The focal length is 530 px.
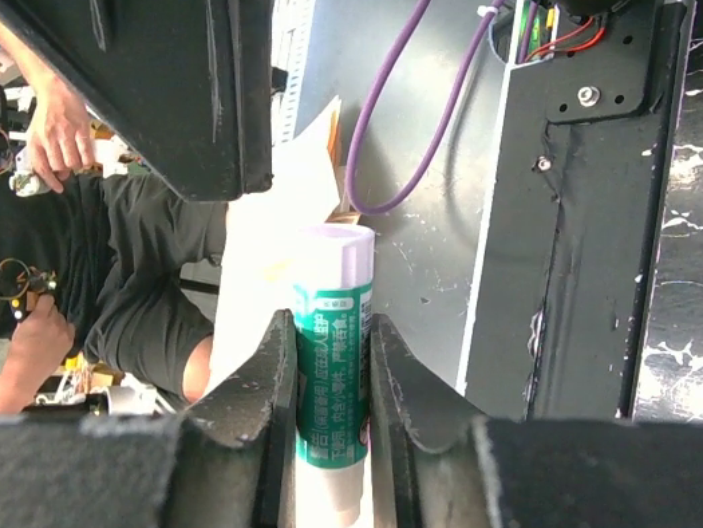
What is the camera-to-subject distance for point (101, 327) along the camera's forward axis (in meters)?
0.960

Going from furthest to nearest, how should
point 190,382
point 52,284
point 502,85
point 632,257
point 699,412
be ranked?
point 52,284, point 190,382, point 502,85, point 632,257, point 699,412

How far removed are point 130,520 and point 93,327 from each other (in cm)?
105.5

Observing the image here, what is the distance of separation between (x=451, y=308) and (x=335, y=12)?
42.2cm

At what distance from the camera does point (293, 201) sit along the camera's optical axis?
0.589 meters

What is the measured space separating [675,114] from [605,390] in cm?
17.8

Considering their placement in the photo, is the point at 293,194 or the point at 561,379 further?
the point at 293,194

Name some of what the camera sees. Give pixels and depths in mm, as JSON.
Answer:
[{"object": "white-and-green glue stick", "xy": [331, 357], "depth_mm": 123}]

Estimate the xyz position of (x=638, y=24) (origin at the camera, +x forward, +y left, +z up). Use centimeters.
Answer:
(33.7, -18.7, 15.6)

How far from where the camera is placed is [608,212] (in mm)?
347

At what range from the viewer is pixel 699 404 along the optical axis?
0.970 feet

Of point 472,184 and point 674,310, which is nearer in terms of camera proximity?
point 674,310

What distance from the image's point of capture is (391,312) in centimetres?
49.9

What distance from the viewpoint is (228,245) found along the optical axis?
0.722m

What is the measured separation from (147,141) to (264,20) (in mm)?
50

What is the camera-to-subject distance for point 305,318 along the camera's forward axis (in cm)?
12.4

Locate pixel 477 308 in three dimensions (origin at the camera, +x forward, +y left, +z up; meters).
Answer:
(0.419, -0.100, -0.035)

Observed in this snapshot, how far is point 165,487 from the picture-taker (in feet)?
0.113
